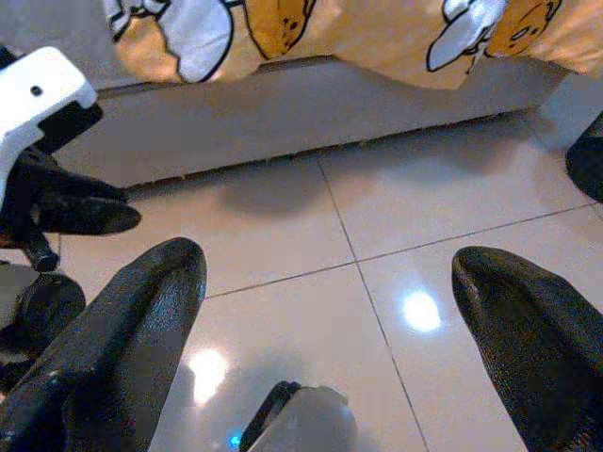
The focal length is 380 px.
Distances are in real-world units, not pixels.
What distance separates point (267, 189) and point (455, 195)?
1.400ft

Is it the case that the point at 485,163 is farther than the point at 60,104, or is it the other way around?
the point at 485,163

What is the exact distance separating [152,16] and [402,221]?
1.972ft

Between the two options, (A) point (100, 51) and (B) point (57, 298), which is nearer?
(B) point (57, 298)

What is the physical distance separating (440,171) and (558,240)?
290 millimetres

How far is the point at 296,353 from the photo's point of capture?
68.6cm

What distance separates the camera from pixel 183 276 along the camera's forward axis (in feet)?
0.279

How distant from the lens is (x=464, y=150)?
920 millimetres

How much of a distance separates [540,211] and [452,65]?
456mm

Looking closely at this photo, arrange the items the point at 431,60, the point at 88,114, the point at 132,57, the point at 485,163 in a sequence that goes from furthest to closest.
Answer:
the point at 485,163 > the point at 431,60 > the point at 132,57 > the point at 88,114

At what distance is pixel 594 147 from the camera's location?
863mm

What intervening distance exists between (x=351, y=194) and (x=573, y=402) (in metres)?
0.799

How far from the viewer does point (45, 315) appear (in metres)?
0.355

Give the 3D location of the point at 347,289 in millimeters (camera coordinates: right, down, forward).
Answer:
(88, 136, 752)

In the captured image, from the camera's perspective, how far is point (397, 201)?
2.789ft

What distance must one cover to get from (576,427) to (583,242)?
952mm

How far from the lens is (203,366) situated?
66.5 centimetres

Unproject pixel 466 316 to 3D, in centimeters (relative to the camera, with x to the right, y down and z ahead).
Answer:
(4.2, 2.5, 9.7)

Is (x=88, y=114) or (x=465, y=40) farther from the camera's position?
(x=465, y=40)

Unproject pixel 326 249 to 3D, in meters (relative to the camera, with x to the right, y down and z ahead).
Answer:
(0.050, 0.059, 0.791)

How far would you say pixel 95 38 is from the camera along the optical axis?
50.7 centimetres

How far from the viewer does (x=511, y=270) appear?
0.081m

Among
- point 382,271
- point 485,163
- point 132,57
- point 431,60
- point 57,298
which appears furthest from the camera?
point 485,163
